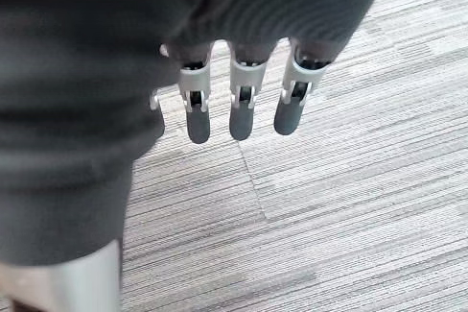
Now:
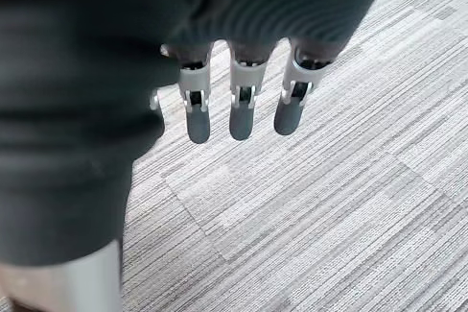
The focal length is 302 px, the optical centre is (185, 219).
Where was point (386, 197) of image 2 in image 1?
[455, 212]
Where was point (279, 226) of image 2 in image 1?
[331, 204]
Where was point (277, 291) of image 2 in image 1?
[306, 263]
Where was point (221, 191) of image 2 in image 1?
[283, 152]
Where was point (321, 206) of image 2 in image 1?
[383, 200]
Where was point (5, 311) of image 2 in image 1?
hidden
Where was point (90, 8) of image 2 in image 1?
on the gripper
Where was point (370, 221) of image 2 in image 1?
[429, 230]
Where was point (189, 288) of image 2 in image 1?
[223, 231]
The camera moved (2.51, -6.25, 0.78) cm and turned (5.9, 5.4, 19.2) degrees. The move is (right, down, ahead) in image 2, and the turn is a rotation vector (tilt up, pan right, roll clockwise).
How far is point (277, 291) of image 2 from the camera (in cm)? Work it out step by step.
Same point in image 1: (306, 263)
Lens distortion: small
Corrected for the turn = (306, 263) rotated by (-5.9, -5.4, -19.2) degrees = (288, 256)
Disparity in y = 256 - 291 = -35 px
Pixels from centre = 256 - 219 = 37 px
Depth = (focal length * move down - pixels from centre * move ahead) / disparity = (302 * (-6.25) - 37 * 0.78) / (-35) = (-1887.5 - 28.86) / (-35) = -1916.36 / (-35) = 54.8 cm
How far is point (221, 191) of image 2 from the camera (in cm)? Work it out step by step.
Same point in image 1: (283, 152)
Lens distortion: small
Corrected for the turn = (283, 152) rotated by (-5.9, -5.4, -19.2) degrees = (230, 162)
Disparity in y = 162 - 191 = -29 px
Pixels from centre = 162 - 219 = -57 px
Depth = (focal length * move down - pixels from centre * move ahead) / disparity = (302 * (-6.25) - (-57) * 0.78) / (-29) = (-1887.5 - (-44.46)) / (-29) = -1843.04 / (-29) = 63.6 cm
